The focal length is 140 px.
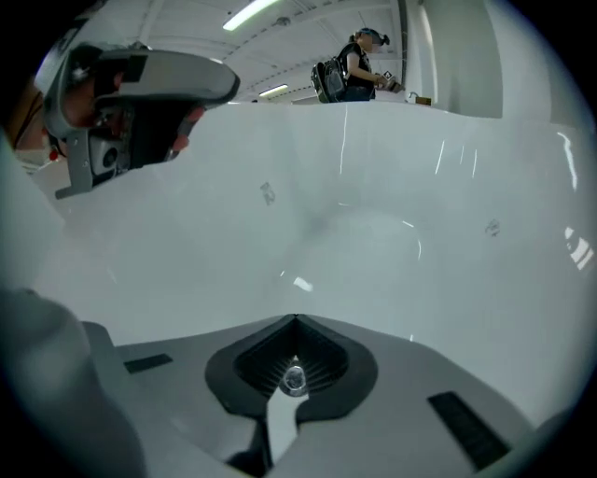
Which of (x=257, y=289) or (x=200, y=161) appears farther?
(x=257, y=289)

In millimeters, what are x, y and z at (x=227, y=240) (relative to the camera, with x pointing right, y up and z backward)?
(-147, 2, -285)

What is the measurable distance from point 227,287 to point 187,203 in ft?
0.627

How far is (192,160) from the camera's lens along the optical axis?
20.5 centimetres

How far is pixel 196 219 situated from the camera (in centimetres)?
23.2

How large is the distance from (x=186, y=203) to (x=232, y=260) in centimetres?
15.1

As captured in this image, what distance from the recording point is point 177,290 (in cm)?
21.0

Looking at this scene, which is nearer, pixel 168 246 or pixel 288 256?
pixel 168 246

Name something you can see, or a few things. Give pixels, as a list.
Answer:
- backpack (330, 80)
- stopper (296, 380)

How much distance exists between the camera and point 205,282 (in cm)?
25.5

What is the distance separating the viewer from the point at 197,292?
24.1 centimetres

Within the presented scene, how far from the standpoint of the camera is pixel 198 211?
232 millimetres

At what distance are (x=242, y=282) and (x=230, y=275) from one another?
0.033 metres

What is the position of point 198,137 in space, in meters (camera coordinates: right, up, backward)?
(-0.181, 0.192, -0.197)

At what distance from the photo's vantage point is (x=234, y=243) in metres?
0.299

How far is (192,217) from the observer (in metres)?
0.226

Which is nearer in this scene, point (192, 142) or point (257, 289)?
point (192, 142)
